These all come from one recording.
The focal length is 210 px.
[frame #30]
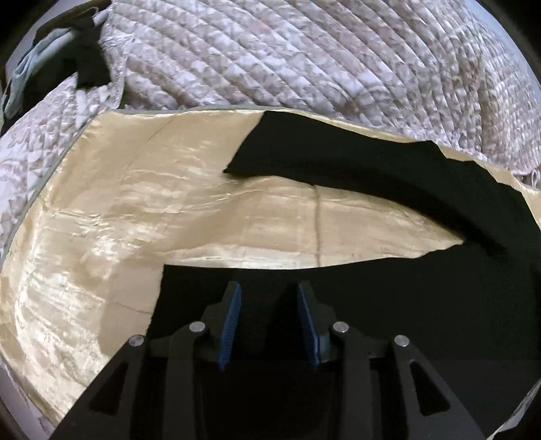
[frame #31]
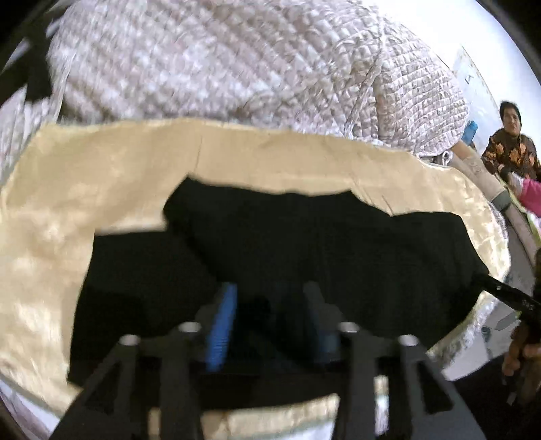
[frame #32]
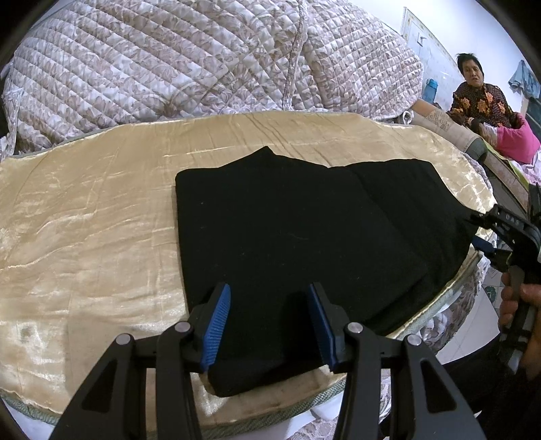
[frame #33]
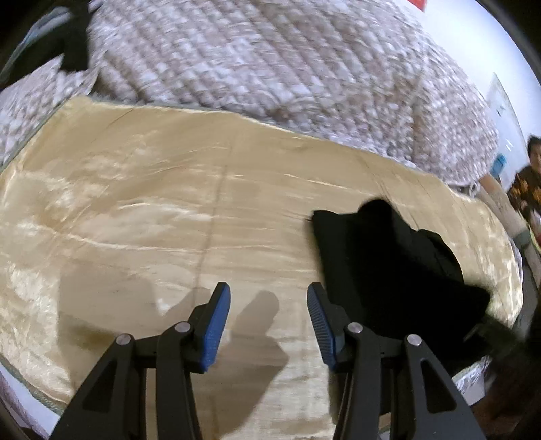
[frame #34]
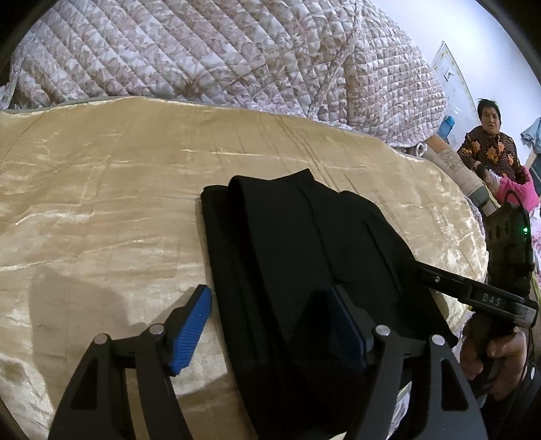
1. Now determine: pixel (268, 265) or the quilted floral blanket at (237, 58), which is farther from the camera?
the quilted floral blanket at (237, 58)
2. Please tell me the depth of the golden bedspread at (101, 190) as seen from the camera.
5.3 inches
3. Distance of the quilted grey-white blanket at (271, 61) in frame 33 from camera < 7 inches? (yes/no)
no
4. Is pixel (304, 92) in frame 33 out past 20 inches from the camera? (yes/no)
no
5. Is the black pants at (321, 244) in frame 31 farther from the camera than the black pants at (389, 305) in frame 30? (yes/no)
yes
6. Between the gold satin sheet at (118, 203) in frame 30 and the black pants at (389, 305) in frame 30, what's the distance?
10.4 inches
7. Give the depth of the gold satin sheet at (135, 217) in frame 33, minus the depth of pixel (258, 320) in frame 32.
1.9 inches
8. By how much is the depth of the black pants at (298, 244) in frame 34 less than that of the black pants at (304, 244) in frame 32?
0.8 inches
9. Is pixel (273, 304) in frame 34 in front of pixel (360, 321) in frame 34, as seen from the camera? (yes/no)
no
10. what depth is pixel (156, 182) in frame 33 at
7.9 inches
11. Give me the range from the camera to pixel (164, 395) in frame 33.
1.6 inches
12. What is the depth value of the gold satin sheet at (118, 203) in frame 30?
7.1 inches
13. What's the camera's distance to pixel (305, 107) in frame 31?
17.3 inches
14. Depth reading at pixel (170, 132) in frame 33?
10.9 inches
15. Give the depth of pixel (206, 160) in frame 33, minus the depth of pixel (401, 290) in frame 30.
4.8 inches
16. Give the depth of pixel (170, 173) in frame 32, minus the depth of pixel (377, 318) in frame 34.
3.9 inches
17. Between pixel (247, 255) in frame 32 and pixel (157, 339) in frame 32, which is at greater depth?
pixel (247, 255) in frame 32
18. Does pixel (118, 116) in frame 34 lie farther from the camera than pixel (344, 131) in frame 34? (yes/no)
no
